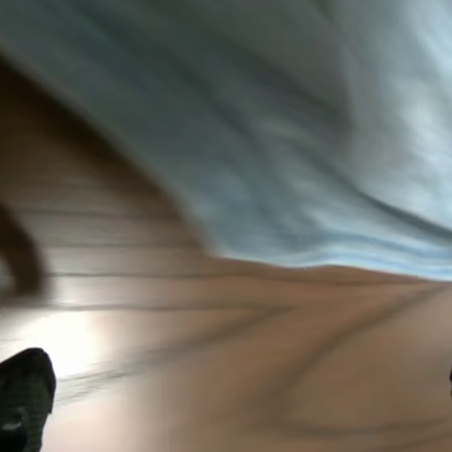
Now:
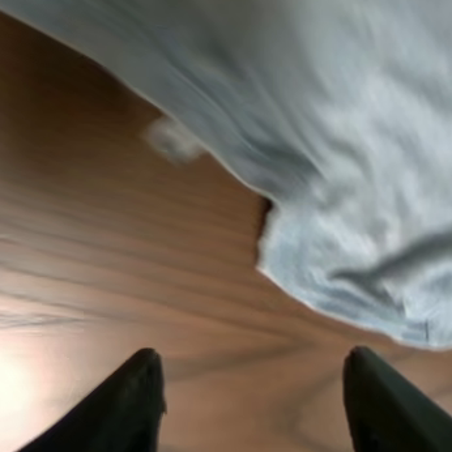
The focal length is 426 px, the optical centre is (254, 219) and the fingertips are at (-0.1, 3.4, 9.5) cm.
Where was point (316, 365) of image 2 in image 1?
[294, 333]
